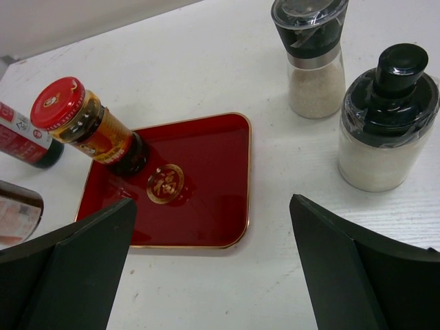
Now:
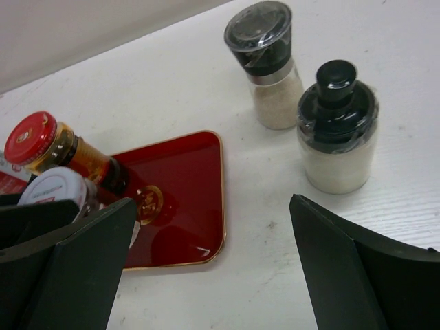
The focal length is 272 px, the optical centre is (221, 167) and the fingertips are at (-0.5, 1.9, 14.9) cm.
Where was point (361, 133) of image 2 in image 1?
[418, 127]
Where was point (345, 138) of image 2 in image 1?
[399, 131]
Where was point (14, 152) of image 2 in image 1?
[40, 117]
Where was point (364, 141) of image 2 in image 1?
[418, 137]
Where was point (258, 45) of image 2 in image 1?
[309, 23]
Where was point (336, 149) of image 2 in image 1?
[385, 143]
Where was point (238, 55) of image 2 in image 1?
[284, 33]
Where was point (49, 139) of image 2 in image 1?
[76, 106]
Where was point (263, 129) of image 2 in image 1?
[295, 117]
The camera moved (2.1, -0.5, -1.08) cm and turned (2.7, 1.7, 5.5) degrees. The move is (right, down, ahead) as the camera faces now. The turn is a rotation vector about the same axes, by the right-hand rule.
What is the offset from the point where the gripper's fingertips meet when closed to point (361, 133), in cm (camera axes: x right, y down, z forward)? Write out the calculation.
Same point in image 1: (418, 127)
Lens distortion: small
With the camera's turn undone = (418, 127) rotated by (-2.7, -1.7, -5.5) degrees = (401, 123)
Parallax in x = 401 - 361 = 40 px
Pixels from centre = 401 - 221 = 180 px
Depth = (focal length * move right - pixels from centre * move ahead) / parallax = (272 * 2.1 - 180 * (-1.08)) / 40 = (571.2 - (-194.4)) / 40 = 765.6 / 40 = 19.1 cm
Right of the camera ≈ 10.0 cm
Down from the camera ≈ -2.4 cm
Offset = (right, down, depth) - fingertips = (10.0, -2.4, 19.1) - (-0.5, 1.9, 14.9) = (10.5, -4.3, 4.2) cm
If I closed now, would that point be between the fingertips? no
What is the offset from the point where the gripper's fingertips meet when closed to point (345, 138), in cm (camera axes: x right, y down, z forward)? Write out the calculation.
Same point in image 1: (399, 131)
Lens distortion: small
With the camera's turn undone = (399, 131) rotated by (-2.7, -1.7, -5.5) degrees = (383, 128)
Parallax in x = 383 - 345 = 38 px
Pixels from centre = 383 - 221 = 162 px
Depth = (focal length * move right - pixels from centre * move ahead) / parallax = (272 * 2.1 - 162 * (-1.08)) / 38 = (571.2 - (-174.96)) / 38 = 746.16 / 38 = 19.6 cm
Right of the camera ≈ 9.1 cm
Down from the camera ≈ -2.1 cm
Offset = (right, down, depth) - fingertips = (9.1, -2.1, 19.6) - (-0.5, 1.9, 14.9) = (9.6, -4.0, 4.7) cm
If I closed now, would that point be between the fingertips? no
